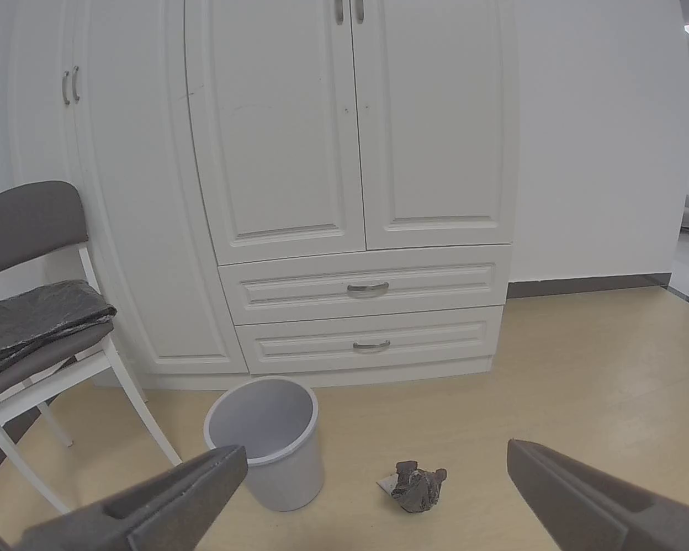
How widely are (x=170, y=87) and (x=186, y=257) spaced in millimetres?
440

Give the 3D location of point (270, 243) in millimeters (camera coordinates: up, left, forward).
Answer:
(82, 186, 717)

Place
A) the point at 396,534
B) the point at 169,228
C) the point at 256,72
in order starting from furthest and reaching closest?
the point at 169,228 → the point at 256,72 → the point at 396,534

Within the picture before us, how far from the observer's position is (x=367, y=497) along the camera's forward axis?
1.713ft

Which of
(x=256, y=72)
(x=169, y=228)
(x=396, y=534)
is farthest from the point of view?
(x=169, y=228)

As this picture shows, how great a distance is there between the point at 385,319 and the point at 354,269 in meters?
0.170

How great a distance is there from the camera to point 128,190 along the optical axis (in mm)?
671

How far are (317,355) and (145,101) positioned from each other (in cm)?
84.4

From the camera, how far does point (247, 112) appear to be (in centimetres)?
60.9

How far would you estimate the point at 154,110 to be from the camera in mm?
600

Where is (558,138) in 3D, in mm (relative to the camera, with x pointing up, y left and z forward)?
(663, -968, 1051)

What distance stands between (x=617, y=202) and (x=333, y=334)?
5.295 feet

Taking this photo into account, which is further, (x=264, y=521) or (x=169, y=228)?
(x=169, y=228)

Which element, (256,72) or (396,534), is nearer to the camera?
(396,534)

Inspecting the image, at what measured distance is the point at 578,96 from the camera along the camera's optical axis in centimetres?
96.9

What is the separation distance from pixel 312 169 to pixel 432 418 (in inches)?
28.59

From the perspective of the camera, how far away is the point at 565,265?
126.0 cm

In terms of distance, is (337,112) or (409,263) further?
(409,263)

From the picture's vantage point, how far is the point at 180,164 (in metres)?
0.650

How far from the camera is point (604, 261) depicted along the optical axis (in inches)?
48.58

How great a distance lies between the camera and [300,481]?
1.536 feet

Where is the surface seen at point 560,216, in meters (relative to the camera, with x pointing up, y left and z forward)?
(0.318, -1.054, 1.176)

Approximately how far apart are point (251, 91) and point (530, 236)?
1297mm
